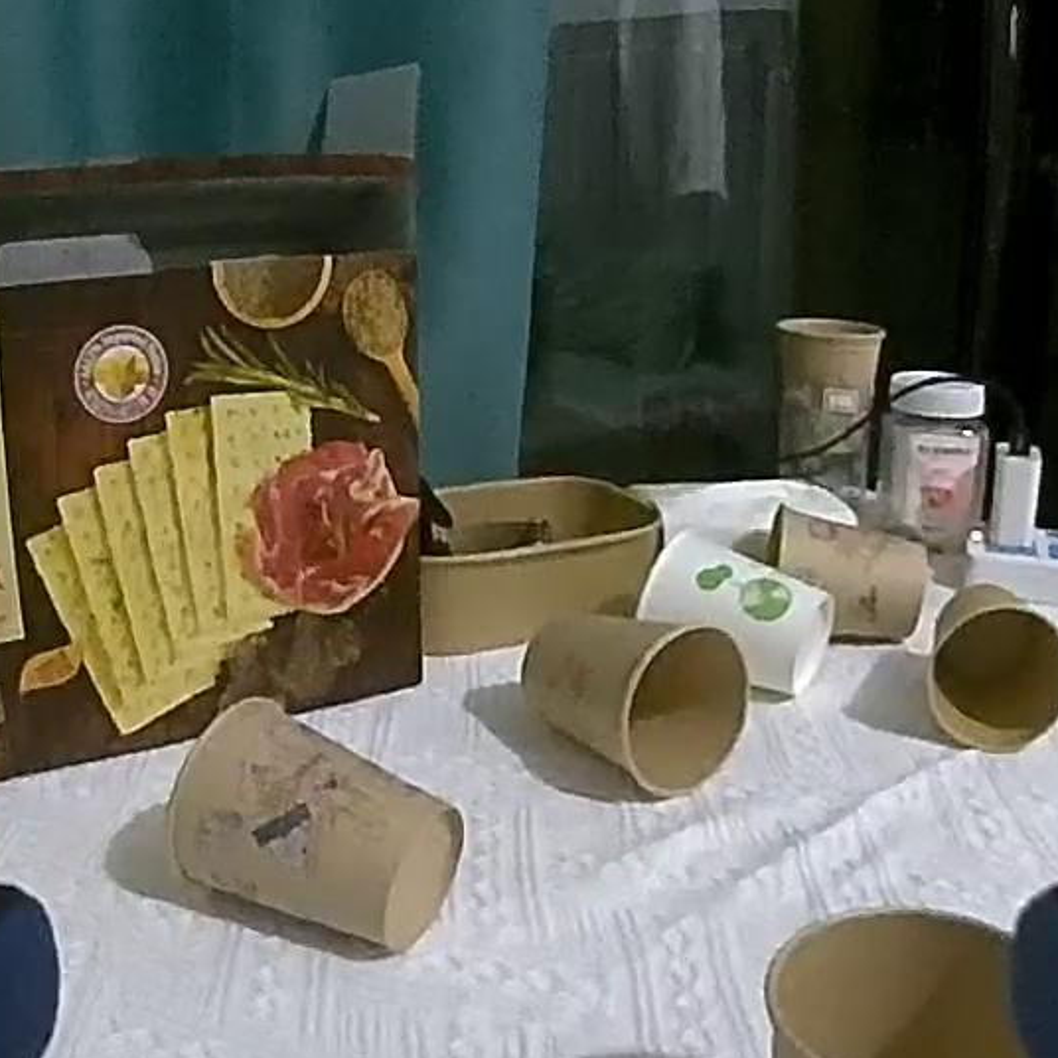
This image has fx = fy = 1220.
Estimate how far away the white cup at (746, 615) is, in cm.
60.7
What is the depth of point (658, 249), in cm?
155.6
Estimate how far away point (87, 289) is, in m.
0.463
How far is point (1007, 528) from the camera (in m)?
0.731
